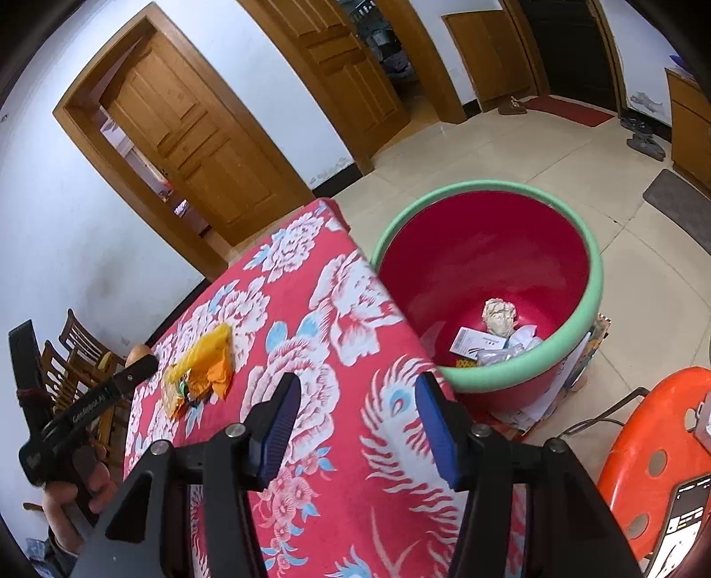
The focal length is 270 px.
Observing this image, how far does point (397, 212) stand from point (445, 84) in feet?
4.116

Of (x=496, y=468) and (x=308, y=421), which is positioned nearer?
(x=496, y=468)

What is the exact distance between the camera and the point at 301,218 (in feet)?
1.367

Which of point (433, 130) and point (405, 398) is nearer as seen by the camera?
point (405, 398)

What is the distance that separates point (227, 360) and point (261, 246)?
0.749 feet

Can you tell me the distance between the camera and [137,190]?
1.233 m

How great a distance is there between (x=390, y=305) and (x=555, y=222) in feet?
0.669

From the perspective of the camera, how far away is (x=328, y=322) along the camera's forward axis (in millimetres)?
245

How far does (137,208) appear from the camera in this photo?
126.2cm

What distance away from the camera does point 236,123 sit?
1.361m

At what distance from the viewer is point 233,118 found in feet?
4.344

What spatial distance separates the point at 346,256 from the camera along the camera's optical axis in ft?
0.950

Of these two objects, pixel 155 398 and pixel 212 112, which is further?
pixel 212 112

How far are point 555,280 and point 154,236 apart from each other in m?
2.058

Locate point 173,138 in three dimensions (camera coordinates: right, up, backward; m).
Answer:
(-1.339, 1.235, -1.348)

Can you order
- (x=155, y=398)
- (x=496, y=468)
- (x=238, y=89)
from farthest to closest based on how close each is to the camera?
1. (x=238, y=89)
2. (x=155, y=398)
3. (x=496, y=468)

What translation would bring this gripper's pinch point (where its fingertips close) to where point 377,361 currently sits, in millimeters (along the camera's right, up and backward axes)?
(14, -2, -66)

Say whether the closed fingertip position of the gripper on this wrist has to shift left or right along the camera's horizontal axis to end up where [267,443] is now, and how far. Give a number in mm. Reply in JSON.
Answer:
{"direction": "left", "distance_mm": 28}

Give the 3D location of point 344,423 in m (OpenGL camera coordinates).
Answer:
(-0.009, -0.080, -0.178)

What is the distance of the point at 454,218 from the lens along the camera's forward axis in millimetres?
323

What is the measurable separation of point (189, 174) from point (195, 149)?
21.5 centimetres

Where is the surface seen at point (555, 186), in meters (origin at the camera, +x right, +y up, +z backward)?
(0.867, 0.533, -0.868)

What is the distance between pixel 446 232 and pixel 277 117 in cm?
153.3

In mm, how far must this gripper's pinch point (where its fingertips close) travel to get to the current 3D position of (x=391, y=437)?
55

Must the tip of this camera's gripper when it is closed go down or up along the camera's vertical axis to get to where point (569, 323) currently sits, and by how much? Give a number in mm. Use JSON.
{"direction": "up", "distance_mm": 27}

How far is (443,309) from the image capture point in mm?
426

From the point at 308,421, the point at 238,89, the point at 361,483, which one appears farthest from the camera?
the point at 238,89
